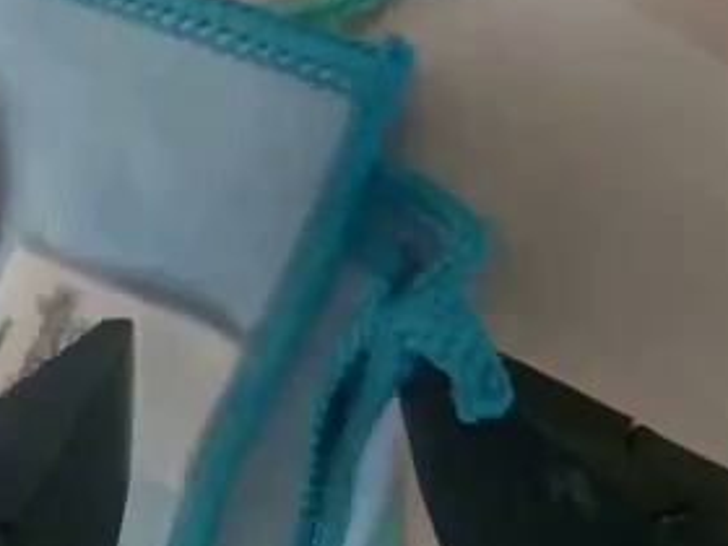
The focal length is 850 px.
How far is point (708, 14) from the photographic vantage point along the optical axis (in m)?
0.11

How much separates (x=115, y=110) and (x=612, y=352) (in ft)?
0.25

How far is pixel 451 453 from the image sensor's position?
96 millimetres

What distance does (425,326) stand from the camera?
0.11 metres

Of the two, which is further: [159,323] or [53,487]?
[159,323]

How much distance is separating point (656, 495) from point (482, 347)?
3.4 centimetres

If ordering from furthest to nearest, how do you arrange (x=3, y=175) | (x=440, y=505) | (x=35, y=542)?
(x=3, y=175) → (x=440, y=505) → (x=35, y=542)

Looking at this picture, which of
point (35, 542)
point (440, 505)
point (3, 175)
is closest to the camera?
point (35, 542)

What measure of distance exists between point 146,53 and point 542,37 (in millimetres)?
53

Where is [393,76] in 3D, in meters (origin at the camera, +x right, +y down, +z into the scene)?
(0.004, -0.026, 0.111)

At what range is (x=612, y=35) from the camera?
113 millimetres

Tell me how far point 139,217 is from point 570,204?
0.06m

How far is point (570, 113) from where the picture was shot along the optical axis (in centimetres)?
11.6

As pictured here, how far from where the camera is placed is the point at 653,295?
119 mm

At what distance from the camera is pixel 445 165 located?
0.12m

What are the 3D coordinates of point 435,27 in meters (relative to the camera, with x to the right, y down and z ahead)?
(0.009, -0.033, 0.117)

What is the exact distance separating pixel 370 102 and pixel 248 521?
0.213 feet

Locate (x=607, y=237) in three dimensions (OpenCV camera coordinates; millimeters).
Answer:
(31, -5, 119)

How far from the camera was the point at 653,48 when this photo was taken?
11.3cm

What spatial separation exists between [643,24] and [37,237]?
0.09 metres

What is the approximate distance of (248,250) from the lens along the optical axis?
4.66 inches

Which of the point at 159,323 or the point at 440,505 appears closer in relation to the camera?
the point at 440,505

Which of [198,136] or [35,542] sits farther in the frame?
[198,136]
